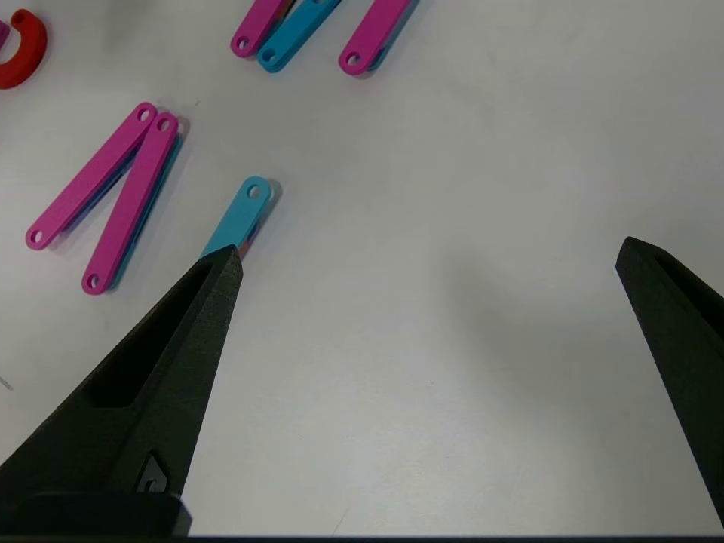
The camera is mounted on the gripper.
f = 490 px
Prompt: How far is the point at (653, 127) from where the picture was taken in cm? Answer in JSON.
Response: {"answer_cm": 24.7}

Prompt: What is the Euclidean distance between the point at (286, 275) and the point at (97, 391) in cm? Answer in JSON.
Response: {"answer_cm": 21.1}

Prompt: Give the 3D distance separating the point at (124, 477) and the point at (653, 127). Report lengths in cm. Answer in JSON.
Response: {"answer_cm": 27.6}

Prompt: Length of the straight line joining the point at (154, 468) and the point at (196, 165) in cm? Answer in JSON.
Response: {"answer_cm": 28.3}

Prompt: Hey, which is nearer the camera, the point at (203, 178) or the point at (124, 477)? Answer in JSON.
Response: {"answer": "point at (124, 477)"}

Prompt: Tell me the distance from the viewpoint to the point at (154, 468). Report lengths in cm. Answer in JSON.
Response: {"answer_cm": 8.1}

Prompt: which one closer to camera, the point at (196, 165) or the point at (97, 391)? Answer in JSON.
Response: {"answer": "point at (97, 391)"}

